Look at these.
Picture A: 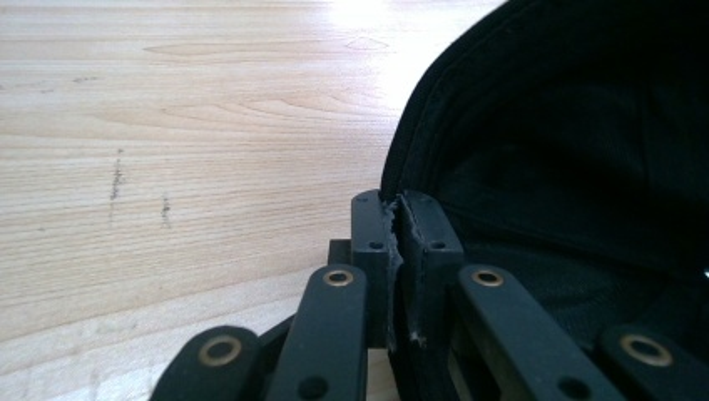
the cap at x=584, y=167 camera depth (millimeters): 173
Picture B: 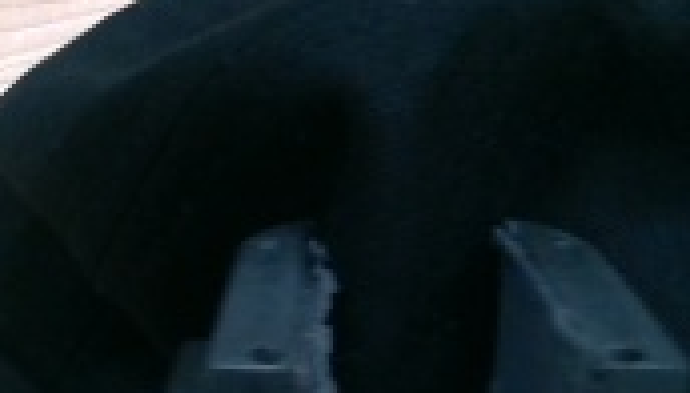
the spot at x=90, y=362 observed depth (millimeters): 136
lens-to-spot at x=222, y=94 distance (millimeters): 102
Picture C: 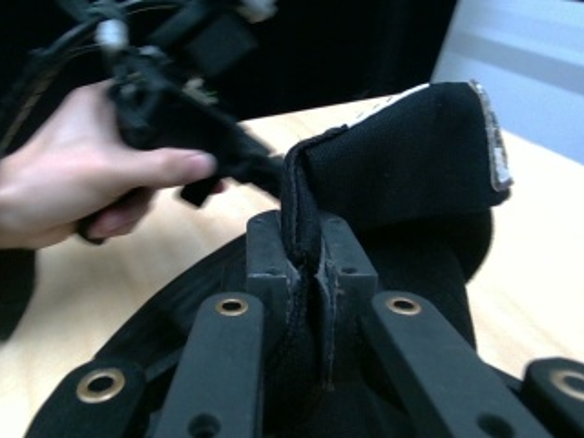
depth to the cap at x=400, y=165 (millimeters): 139
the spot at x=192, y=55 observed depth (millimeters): 184
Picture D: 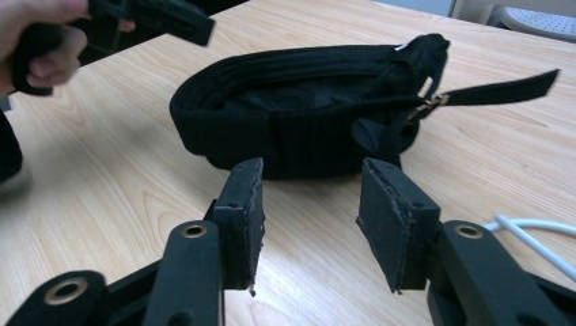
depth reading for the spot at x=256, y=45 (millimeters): 405
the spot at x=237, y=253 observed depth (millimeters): 75
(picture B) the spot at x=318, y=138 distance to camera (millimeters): 105
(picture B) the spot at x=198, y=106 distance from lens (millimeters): 103
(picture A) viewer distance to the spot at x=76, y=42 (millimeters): 205
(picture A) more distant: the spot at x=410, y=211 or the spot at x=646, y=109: spot at x=646, y=109
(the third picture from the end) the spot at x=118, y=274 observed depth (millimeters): 119
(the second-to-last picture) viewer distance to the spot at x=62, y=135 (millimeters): 192
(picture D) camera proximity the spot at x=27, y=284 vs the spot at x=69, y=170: spot at x=27, y=284
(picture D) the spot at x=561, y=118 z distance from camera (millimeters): 262
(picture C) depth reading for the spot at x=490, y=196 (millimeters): 140
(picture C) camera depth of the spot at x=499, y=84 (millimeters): 1379
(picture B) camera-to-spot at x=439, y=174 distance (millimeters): 102
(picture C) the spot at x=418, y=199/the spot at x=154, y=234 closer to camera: spot at x=418, y=199
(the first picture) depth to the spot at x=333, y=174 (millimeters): 179
